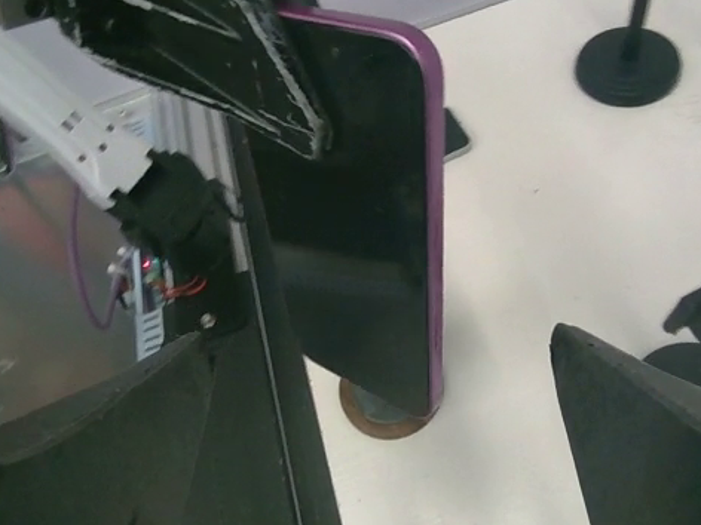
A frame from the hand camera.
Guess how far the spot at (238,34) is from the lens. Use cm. 15.5cm.
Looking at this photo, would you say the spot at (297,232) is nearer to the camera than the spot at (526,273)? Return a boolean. True
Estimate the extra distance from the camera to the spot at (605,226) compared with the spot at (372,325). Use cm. 34.5cm.
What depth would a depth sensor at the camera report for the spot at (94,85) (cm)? 79.6cm.
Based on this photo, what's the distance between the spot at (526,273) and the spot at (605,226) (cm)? 9.2cm.
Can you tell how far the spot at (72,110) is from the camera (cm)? 47.6cm.
